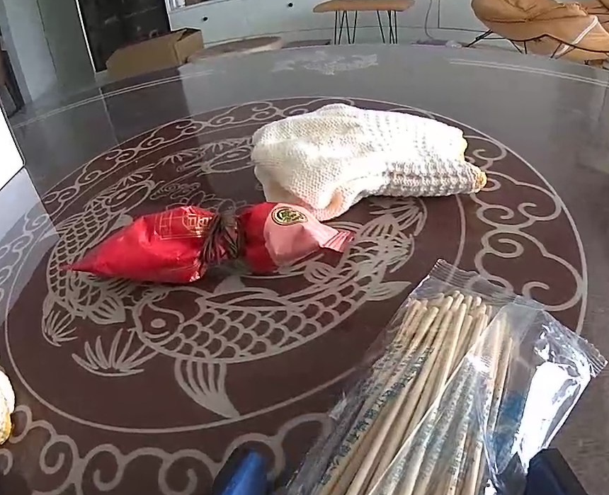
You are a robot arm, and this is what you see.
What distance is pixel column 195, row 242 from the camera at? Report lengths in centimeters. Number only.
17.5
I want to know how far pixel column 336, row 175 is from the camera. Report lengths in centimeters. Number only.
17.8
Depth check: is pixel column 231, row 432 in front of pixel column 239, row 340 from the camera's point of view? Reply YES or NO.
YES
